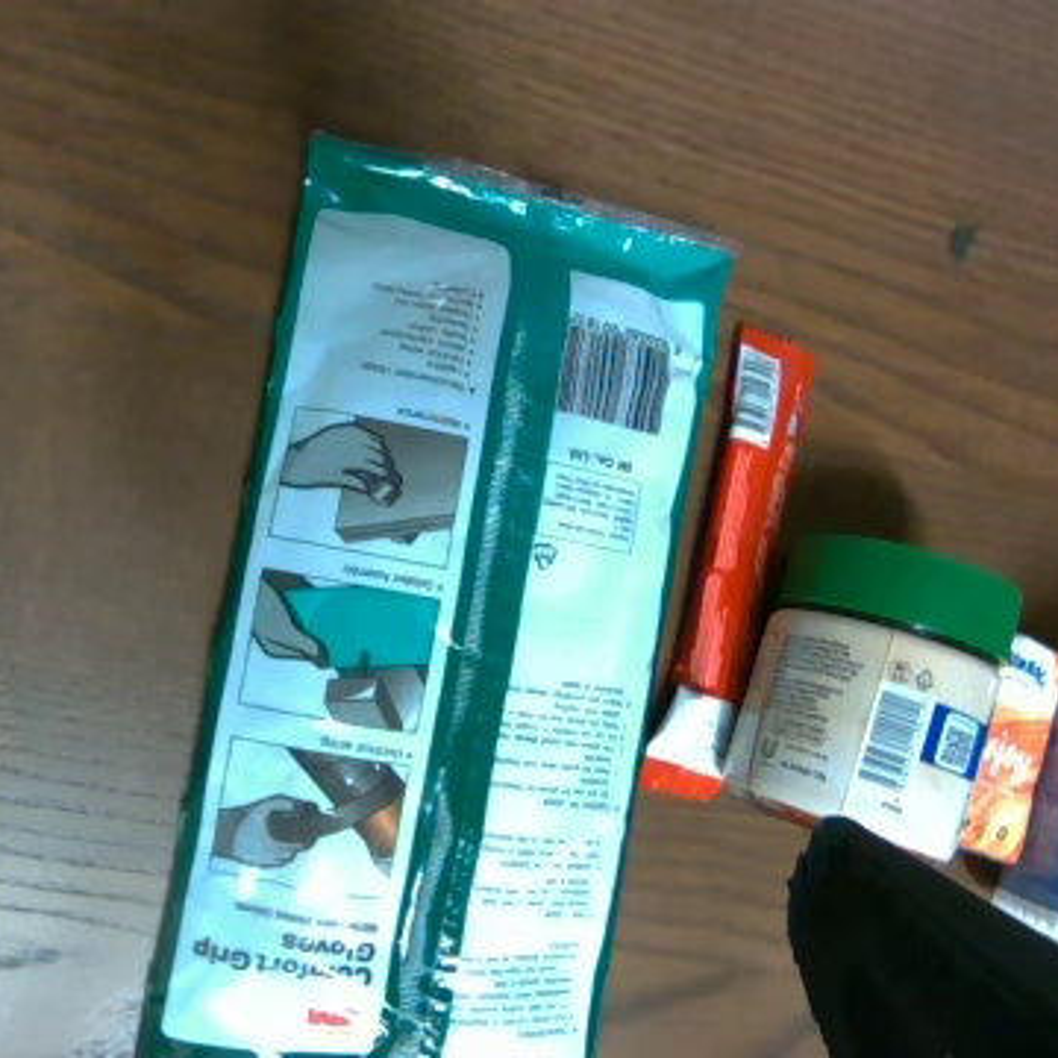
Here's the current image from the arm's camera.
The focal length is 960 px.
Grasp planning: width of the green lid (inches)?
0.9
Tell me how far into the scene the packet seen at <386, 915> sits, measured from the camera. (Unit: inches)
10.6
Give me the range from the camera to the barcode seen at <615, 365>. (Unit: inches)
11.5
